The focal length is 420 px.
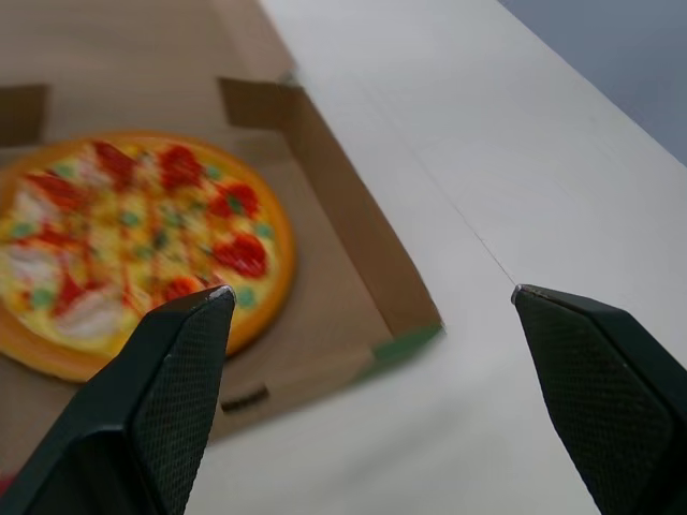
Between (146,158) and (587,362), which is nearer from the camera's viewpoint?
(587,362)

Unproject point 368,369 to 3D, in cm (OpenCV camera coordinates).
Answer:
(1.3, 5.9, 22.6)

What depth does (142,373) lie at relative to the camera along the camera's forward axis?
6.3 cm

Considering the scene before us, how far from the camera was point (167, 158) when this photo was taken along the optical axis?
0.27 meters

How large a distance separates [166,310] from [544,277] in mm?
315

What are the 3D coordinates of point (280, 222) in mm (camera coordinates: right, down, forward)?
(-42, -24, 274)

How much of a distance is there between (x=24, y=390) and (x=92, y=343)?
36 mm

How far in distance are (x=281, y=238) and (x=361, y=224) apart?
5.3cm

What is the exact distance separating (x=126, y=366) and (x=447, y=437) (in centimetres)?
20.3

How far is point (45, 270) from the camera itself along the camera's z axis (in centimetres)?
21.2

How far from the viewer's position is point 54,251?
0.717 feet

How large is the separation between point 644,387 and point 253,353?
0.20 m

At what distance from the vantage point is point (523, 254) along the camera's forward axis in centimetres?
33.8

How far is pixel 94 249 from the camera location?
229mm

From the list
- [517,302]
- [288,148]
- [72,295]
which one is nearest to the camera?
[517,302]

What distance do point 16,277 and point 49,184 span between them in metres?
0.06

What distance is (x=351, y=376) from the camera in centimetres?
22.2

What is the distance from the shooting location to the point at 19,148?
272mm

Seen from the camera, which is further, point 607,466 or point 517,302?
point 517,302

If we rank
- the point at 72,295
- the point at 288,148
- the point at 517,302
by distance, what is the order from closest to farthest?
the point at 517,302
the point at 72,295
the point at 288,148

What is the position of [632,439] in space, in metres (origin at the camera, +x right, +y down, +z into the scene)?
(0.044, 0.028, 0.063)

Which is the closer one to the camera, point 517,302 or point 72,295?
point 517,302

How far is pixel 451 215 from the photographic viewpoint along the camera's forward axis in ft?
1.13
